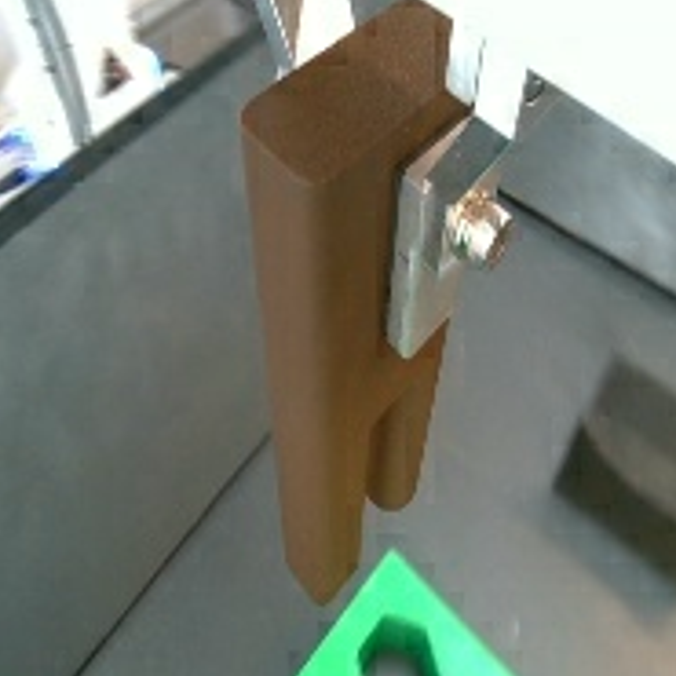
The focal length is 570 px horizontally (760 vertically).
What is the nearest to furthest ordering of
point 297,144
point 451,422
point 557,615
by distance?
point 297,144 < point 557,615 < point 451,422

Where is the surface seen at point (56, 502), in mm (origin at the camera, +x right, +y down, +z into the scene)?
(-197, 87, 394)

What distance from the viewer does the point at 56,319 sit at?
0.403m

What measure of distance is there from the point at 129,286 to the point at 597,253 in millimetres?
468

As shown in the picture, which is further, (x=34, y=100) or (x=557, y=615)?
(x=34, y=100)

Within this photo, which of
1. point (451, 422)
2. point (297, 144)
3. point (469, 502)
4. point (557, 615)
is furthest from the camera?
point (451, 422)

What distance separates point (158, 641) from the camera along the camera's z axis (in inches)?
16.14

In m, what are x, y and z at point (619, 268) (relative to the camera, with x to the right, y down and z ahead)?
(0.294, -0.054, 0.600)

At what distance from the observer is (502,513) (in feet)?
1.508

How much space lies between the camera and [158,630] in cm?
41.4

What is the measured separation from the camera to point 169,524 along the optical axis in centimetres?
43.9

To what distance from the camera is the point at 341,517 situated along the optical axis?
18.6cm

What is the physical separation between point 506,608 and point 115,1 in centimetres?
56.1

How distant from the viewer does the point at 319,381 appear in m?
0.142

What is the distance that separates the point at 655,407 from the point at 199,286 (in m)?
0.388

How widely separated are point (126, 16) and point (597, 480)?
55.5 cm

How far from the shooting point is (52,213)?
40.8cm

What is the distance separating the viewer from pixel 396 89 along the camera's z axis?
12.0 centimetres

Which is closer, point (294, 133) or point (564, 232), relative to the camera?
point (294, 133)

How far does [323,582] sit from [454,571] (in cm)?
25.7

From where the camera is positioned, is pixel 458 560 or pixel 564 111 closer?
pixel 458 560

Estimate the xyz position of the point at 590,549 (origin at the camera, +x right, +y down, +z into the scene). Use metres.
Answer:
(0.199, 0.126, 0.443)

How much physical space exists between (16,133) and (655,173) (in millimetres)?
693
